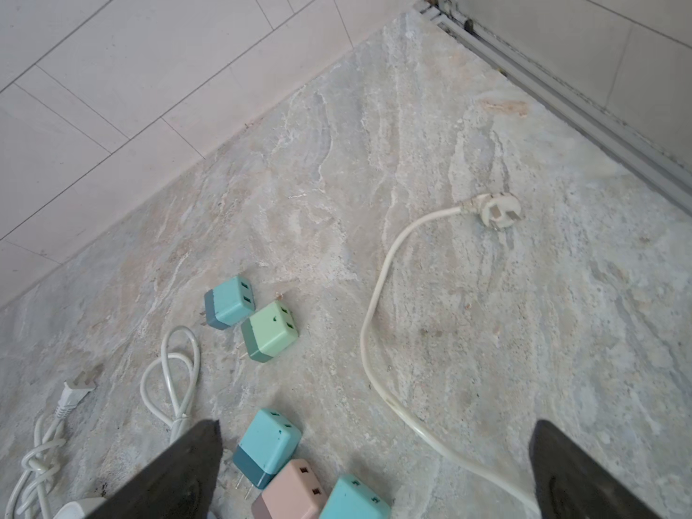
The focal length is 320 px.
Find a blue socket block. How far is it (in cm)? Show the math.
Position in the image: (268, 443)
Edge pixels: (244, 434), (286, 463)
Size in the image = √((286 − 244)² + (463 − 434)²) = 51 px
Real size ≈ 4.3 cm
Depth = focal length × real size / size in the image = 320 × 4.3 / 51 = 27.0 cm
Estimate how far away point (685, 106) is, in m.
0.28
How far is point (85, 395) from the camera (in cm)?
39.3
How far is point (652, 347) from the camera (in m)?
0.22
